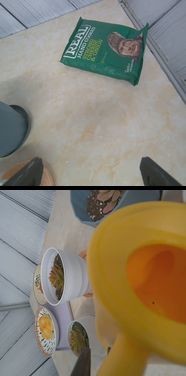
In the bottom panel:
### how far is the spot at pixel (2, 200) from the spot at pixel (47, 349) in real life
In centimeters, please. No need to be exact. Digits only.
58

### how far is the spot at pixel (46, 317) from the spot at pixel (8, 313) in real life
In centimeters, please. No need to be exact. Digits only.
32

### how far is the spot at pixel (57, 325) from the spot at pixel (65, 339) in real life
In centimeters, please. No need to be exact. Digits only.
6

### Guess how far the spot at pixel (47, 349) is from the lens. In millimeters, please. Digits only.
505

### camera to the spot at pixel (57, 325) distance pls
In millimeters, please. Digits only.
466

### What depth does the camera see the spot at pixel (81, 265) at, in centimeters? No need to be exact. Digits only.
28

